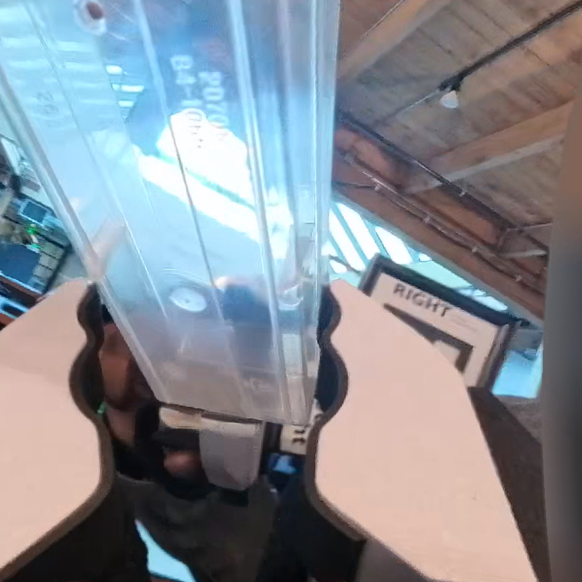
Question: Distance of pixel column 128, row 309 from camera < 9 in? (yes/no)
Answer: Yes

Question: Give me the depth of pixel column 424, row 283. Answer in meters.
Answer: I'd say 0.87 m.

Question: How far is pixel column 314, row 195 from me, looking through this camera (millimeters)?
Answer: It's roughly 92 mm from the lens.

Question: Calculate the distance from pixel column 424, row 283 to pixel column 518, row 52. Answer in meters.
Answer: Approximately 3.23 m.

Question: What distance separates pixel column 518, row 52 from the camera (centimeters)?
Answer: About 354 cm.

